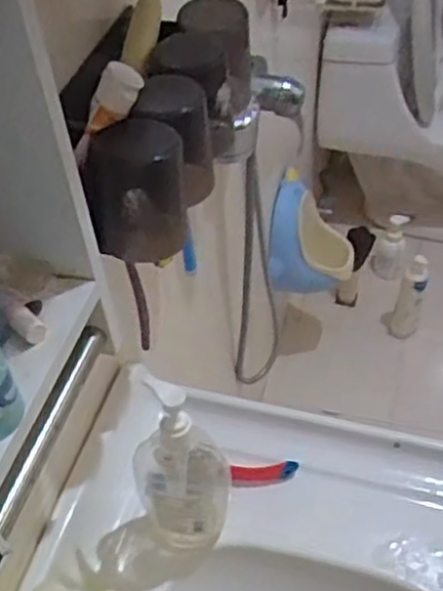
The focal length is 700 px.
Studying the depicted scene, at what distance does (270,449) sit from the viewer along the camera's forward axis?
738mm

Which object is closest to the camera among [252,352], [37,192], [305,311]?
[37,192]

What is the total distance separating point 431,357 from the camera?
1.853 m

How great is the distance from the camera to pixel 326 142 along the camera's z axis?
1923 millimetres

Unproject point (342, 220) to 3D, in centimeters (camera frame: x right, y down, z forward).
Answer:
(35.0, -21.3, 208.6)

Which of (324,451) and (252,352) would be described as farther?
(252,352)

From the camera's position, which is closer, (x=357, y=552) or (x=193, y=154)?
(x=193, y=154)

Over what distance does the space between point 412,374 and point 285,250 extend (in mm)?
510

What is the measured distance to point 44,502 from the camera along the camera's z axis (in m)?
0.641

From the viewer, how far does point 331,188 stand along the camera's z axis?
2.037 m

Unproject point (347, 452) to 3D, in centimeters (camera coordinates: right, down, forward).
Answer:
(13.4, 16.6, 72.6)

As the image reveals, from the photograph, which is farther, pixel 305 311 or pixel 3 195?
pixel 305 311

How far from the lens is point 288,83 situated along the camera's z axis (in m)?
0.950

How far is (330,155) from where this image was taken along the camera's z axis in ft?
6.450

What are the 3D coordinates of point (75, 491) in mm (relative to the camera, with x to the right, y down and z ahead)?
(-143, 192, 663)

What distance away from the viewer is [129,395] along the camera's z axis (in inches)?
28.96

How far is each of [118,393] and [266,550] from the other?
0.226 meters

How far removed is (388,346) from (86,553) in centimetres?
130.7

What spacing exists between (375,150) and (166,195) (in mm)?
1534

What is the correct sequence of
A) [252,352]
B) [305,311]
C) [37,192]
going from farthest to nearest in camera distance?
1. [305,311]
2. [252,352]
3. [37,192]

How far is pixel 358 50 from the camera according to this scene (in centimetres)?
173.1

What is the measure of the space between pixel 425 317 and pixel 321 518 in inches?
50.59

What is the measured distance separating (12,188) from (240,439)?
1.313ft
